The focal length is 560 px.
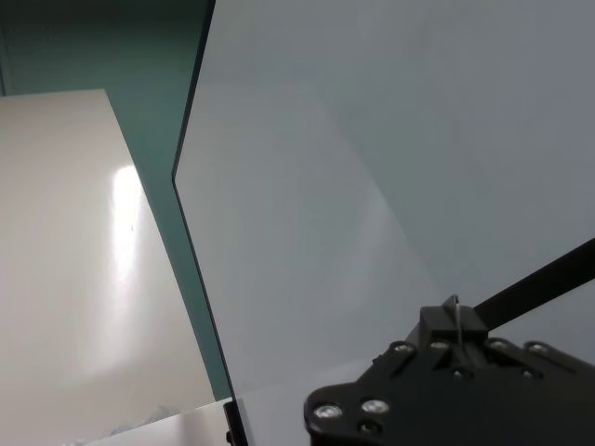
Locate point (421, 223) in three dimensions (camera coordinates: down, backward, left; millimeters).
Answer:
(-5, -359, -74)

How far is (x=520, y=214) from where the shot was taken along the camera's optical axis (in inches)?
11.29

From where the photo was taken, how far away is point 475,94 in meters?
0.299

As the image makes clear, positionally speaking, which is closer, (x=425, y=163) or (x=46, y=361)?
(x=425, y=163)

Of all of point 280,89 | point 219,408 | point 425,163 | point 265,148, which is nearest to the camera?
point 425,163

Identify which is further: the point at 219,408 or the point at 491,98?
the point at 219,408

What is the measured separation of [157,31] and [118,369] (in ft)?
4.393

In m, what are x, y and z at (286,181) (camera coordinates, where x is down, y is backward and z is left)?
(-0.047, -0.539, 0.018)

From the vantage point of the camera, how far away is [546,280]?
0.280 metres

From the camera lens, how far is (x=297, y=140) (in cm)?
50.2

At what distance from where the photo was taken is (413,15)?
1.092 ft

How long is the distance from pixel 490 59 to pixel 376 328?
0.221m

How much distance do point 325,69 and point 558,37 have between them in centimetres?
21.3

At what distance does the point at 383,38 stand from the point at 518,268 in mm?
170

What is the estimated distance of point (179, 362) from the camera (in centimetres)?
127.4

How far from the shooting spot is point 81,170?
1506 millimetres

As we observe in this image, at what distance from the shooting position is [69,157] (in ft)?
4.990

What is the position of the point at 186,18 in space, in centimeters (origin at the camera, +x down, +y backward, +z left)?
(-81.3, -216.7, 45.6)

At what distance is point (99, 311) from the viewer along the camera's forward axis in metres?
1.284

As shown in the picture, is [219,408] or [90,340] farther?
[90,340]

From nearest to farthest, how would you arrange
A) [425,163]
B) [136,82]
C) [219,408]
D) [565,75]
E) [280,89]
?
[565,75], [425,163], [280,89], [219,408], [136,82]

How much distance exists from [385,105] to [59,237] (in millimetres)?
1189

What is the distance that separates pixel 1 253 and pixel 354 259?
44.25 inches
